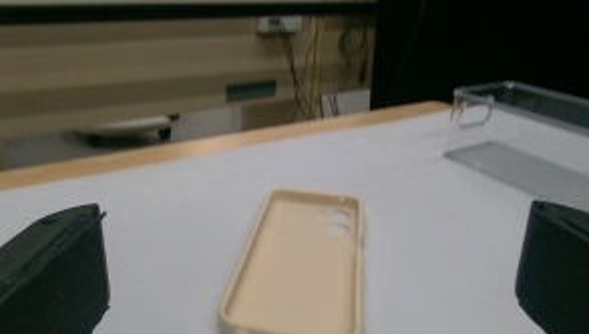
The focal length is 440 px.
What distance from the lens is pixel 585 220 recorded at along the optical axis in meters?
0.085

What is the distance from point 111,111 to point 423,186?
1.236m

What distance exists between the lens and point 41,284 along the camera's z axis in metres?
0.065

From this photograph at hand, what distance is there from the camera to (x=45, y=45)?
122.5cm

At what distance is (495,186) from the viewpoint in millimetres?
442

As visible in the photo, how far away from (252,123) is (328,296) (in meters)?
2.013

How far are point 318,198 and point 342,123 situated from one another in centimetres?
29.4

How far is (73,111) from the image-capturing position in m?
1.342

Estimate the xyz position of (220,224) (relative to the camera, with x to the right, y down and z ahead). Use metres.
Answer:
(-0.060, 0.046, 0.341)

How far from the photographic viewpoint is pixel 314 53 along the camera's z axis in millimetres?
1744

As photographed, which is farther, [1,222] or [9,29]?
[9,29]

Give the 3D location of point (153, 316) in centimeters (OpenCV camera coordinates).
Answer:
(-8.2, 8.7, 24.3)

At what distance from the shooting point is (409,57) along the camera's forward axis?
1.498 m

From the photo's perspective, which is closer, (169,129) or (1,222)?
(1,222)

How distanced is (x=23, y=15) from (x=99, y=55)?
0.401 m

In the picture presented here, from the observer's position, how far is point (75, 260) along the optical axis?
2.93 inches

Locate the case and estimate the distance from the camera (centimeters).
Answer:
(298, 270), 29.4 centimeters

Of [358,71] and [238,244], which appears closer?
[238,244]
